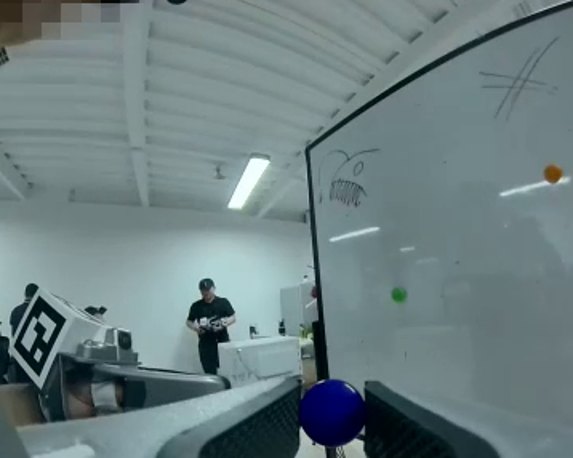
Can you tell how far pixel (500, 234) is from the camera?
1.0 feet.

Which of pixel (496, 274) or pixel (167, 274) is the shorter distance from the camera?
Pixel (496, 274).

In this picture, how far from the camera is pixel (279, 359)?
4.2 feet.

distance from camera to pixel (546, 233)?
0.8 feet.

distance from camera to pixel (188, 80)?
6.0 feet.

Report the depth value at pixel (229, 154).
9.3 feet.

Pixel (167, 274) is how far from pixel (279, 359)?
8.5 feet.

